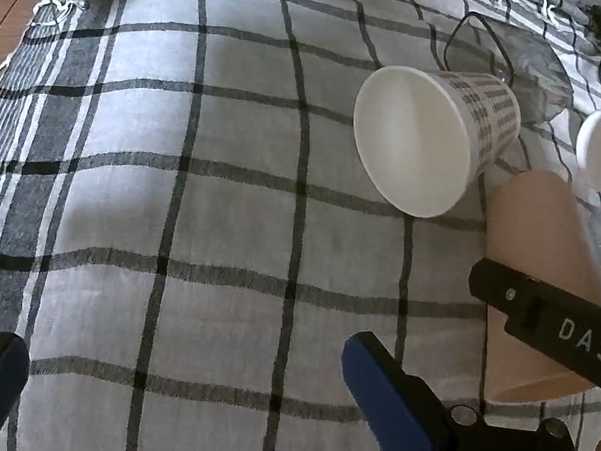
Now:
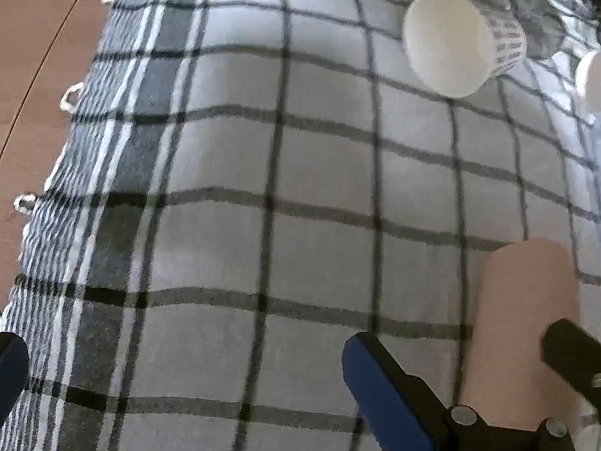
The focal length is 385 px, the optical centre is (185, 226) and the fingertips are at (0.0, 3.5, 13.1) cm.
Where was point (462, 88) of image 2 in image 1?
[426, 207]
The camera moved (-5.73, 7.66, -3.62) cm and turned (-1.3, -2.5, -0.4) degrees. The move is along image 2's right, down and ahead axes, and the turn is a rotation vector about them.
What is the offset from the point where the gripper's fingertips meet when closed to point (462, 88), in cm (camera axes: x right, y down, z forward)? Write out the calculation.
In image 1: (426, 207)
Lens distortion: too large to triangulate
Depth ≈ 18.9 cm
Right of the camera ≈ 17.9 cm
Down from the camera ≈ -8.9 cm
From the fingertips = (right, down, depth) − fingertips = (17.9, -8.9, 18.9) − (0.0, 3.5, 13.1) = (17.9, -12.4, 5.8) cm
Between the fingers? no
